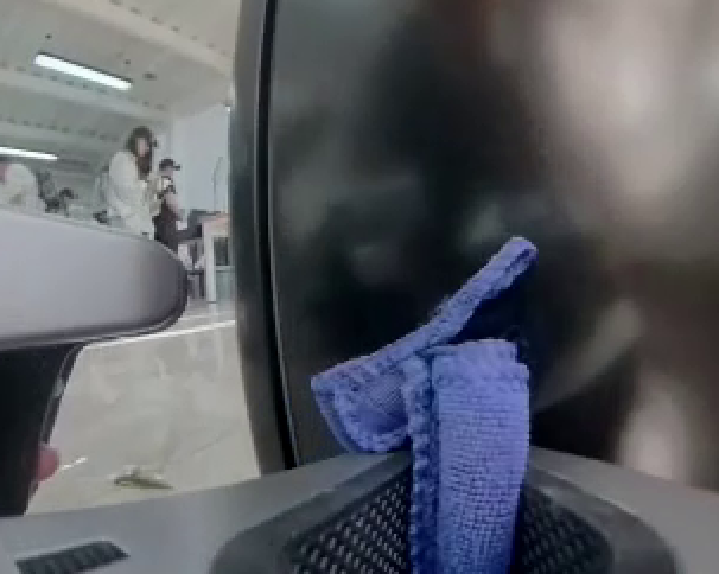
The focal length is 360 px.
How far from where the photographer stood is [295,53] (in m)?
0.133

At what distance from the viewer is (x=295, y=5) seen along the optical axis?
0.132 metres

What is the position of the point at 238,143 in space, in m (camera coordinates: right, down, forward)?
(-0.055, -0.062, 0.153)

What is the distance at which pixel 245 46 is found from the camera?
0.491 feet

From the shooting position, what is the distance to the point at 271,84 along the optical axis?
0.461 feet

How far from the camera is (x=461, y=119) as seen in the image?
103 mm

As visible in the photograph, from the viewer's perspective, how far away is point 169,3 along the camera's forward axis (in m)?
3.065

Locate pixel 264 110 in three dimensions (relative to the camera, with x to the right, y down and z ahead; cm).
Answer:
(-4.2, -7.2, 14.3)

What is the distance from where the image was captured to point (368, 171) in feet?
0.394

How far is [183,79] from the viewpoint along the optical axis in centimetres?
452.4

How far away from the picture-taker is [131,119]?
16.664 feet
